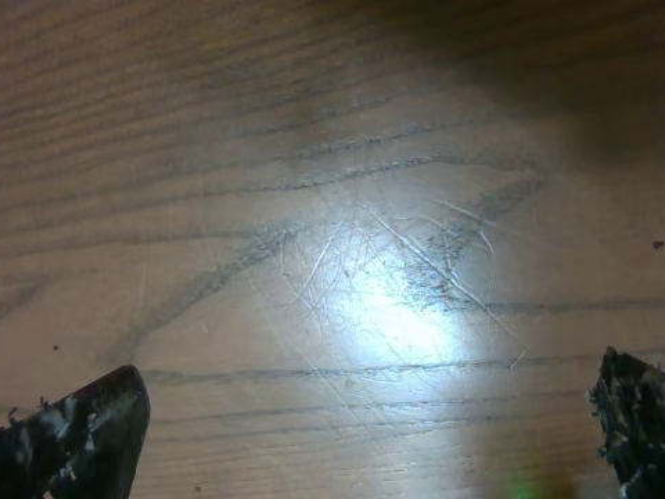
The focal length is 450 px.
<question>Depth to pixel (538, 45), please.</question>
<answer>12.0 cm</answer>
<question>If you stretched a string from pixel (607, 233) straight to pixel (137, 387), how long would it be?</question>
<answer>13.8 cm</answer>
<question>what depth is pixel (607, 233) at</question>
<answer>13.7 cm</answer>
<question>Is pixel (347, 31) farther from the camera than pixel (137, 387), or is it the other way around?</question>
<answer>Pixel (347, 31)</answer>
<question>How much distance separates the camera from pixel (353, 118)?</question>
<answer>13.8 cm</answer>
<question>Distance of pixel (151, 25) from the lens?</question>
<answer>13.8 cm</answer>
